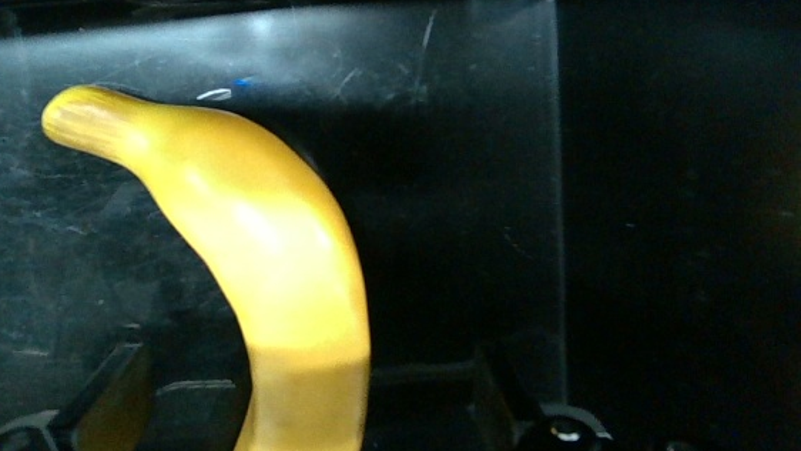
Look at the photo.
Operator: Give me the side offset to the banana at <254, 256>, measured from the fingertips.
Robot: 1.3 centimetres to the left.
